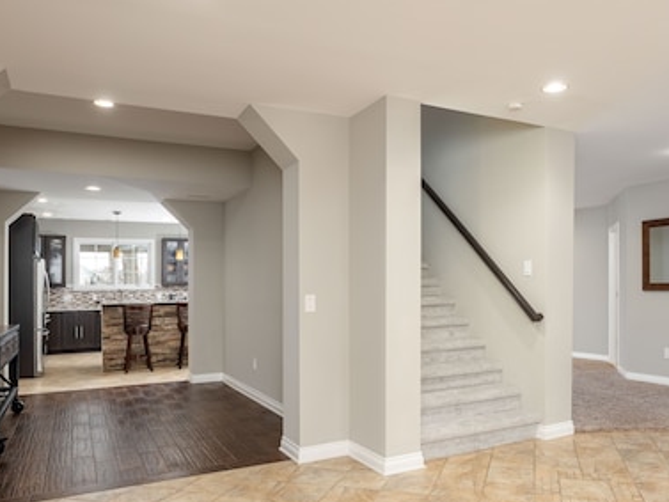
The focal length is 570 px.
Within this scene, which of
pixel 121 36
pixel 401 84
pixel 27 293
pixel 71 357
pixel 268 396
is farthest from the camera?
pixel 71 357

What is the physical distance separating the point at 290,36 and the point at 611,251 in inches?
267

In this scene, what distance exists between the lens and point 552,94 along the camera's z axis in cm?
360

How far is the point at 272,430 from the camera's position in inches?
183

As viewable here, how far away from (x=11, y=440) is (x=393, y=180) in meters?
3.53

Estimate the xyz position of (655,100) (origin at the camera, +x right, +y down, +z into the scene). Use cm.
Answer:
(213, -99, 370)

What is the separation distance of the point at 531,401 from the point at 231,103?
10.2ft

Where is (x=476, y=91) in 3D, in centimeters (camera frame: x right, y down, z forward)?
(89, -99, 356)

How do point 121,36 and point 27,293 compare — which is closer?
point 121,36

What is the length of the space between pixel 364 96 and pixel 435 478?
7.92 feet

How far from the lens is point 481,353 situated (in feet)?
15.5

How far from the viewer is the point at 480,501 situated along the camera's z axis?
10.0 feet

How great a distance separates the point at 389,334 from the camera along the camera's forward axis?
11.7 ft

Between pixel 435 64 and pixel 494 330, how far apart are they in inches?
94.8

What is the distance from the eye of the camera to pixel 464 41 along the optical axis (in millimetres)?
2841

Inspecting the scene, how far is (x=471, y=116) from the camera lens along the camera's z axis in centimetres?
502

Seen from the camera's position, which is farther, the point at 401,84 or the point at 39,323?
the point at 39,323

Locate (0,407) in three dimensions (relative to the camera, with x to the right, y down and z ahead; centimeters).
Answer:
(-260, 124, 463)

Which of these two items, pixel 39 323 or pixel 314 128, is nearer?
pixel 314 128

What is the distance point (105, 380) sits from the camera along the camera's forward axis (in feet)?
23.2

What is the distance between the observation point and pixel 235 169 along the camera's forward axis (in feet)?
19.0

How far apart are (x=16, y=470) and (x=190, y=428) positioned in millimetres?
1305

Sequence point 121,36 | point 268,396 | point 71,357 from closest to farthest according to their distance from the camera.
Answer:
1. point 121,36
2. point 268,396
3. point 71,357
